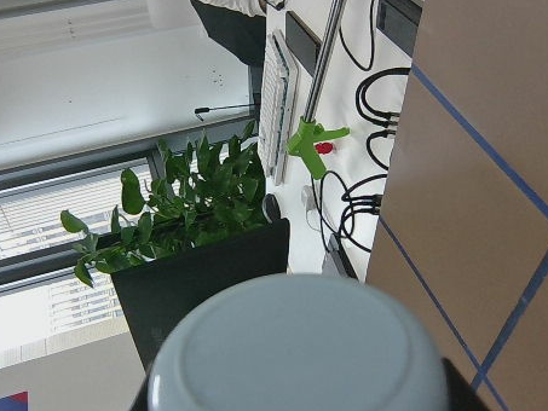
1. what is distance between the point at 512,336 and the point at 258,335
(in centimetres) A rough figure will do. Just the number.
49
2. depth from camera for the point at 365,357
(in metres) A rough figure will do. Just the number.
0.12
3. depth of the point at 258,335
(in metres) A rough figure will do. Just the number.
0.13
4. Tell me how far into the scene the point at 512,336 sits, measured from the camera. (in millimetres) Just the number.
554
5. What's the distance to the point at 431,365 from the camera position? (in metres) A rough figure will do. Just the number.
0.12
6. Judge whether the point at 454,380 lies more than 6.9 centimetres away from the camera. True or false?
true
